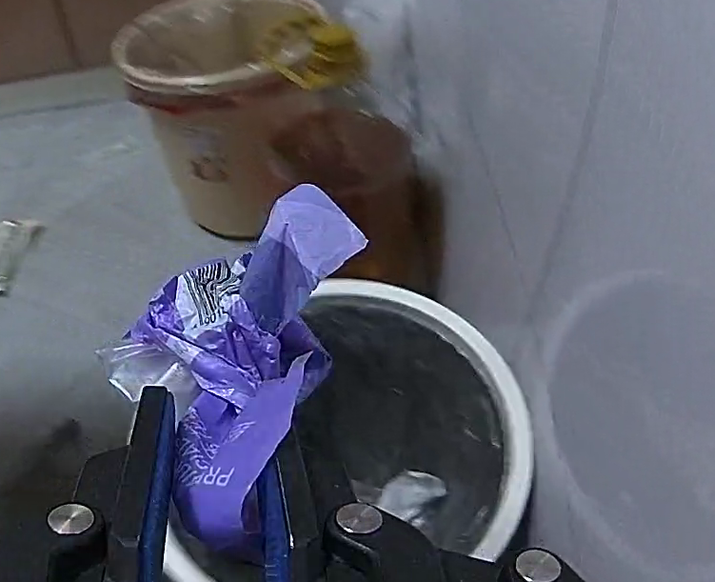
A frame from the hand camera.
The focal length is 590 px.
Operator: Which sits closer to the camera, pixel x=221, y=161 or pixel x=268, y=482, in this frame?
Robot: Pixel x=268, y=482
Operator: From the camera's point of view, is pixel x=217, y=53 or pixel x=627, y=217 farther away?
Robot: Pixel x=217, y=53
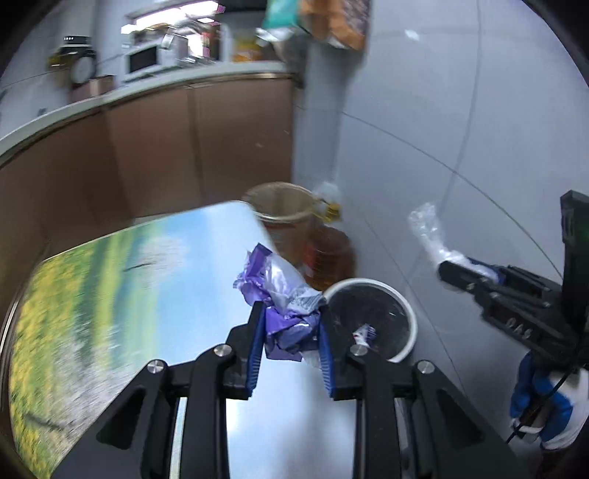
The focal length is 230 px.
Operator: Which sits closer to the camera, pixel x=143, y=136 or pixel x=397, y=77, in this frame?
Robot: Pixel x=397, y=77
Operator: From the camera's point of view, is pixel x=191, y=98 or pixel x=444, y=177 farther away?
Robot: Pixel x=191, y=98
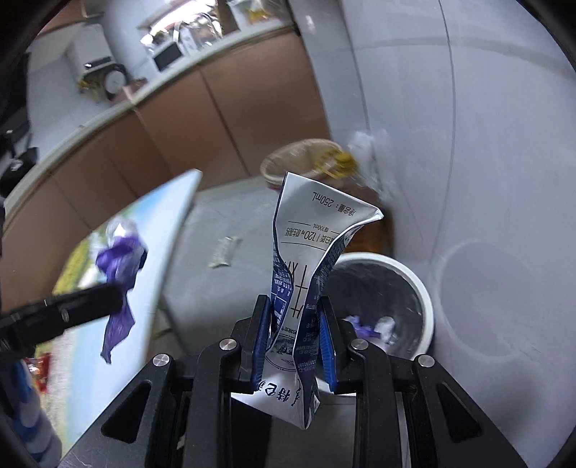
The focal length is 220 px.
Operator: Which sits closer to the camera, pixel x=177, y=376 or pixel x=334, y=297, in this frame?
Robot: Pixel x=177, y=376
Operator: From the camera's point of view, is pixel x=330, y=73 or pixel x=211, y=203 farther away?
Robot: Pixel x=211, y=203
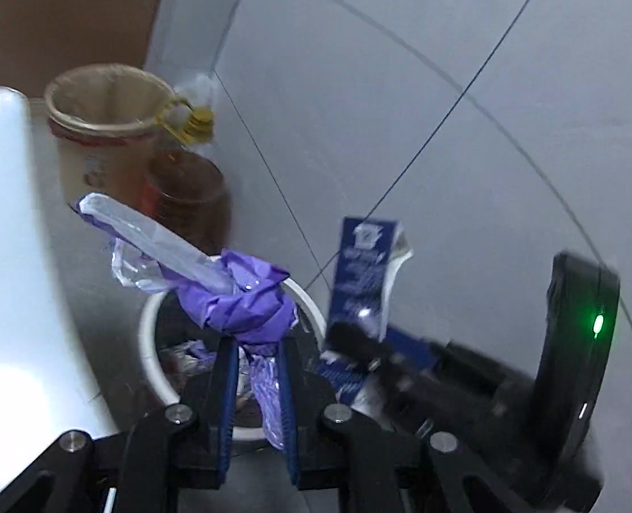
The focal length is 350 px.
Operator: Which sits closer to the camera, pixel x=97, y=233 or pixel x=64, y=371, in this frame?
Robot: Pixel x=64, y=371
